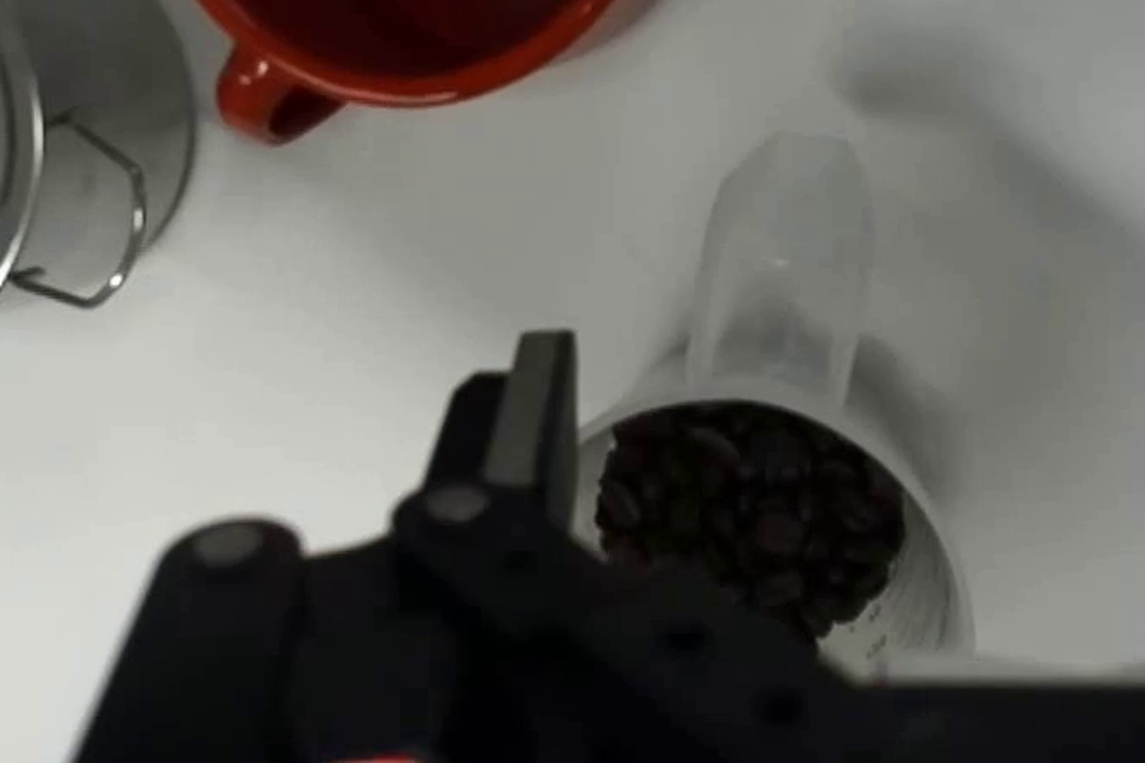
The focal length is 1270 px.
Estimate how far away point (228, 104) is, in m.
0.245
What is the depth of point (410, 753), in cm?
11.1
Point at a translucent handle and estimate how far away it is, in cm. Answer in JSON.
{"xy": [781, 296], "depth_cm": 29.8}
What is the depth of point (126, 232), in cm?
26.4
